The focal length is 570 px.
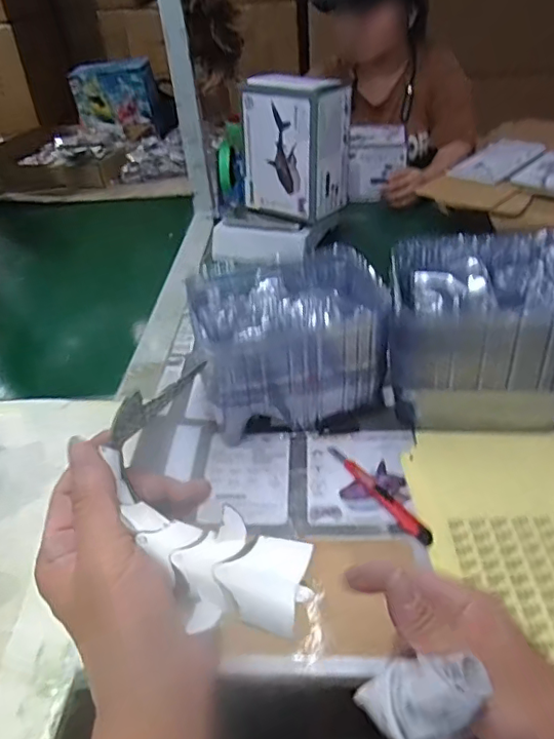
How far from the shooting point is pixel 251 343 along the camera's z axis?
57.4 cm

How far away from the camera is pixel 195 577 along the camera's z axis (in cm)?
29.5

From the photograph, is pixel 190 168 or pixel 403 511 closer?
pixel 403 511

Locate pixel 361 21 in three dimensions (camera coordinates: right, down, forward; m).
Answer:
(0.182, -0.749, 1.233)

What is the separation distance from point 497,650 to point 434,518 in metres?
0.242

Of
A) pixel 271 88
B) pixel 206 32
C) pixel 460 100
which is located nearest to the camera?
pixel 271 88

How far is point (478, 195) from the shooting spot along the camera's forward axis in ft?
3.375

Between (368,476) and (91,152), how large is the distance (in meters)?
1.259

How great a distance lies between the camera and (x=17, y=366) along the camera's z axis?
1.452 metres

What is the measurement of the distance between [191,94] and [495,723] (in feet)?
3.591

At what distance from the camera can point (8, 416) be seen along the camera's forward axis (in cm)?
69.1

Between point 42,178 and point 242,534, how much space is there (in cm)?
131.6

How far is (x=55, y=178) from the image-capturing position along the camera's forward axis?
1379mm

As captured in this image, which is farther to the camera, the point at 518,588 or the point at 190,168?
the point at 190,168

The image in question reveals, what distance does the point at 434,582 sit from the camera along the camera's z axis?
34.7 centimetres

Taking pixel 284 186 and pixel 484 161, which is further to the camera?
pixel 484 161

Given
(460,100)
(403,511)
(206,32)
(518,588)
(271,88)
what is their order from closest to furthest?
1. (518,588)
2. (403,511)
3. (271,88)
4. (206,32)
5. (460,100)

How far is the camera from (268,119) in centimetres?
91.0

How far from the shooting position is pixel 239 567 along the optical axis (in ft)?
0.955

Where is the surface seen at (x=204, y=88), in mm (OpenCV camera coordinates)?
(-136, -529, 1081)

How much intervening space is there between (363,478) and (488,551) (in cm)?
13.7

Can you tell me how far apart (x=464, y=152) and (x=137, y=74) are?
926 millimetres

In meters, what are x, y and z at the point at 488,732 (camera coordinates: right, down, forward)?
(0.106, 0.182, 0.288)
